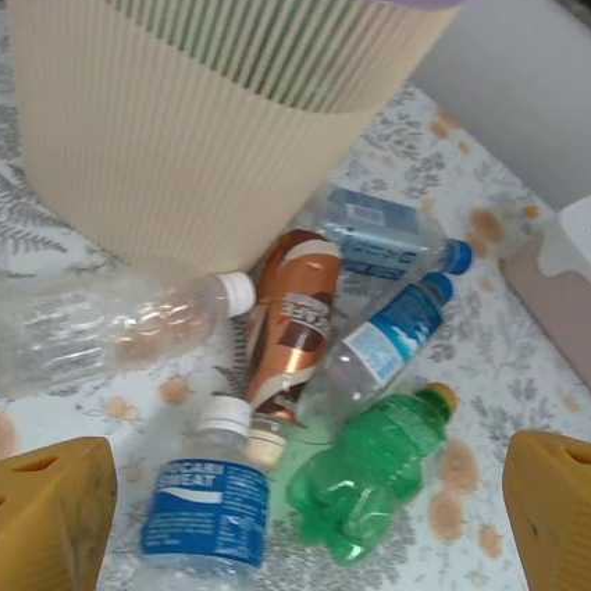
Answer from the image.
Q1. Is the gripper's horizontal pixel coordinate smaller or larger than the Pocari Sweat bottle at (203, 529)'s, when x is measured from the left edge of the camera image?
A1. Larger

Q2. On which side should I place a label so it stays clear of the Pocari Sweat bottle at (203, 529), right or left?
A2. Right

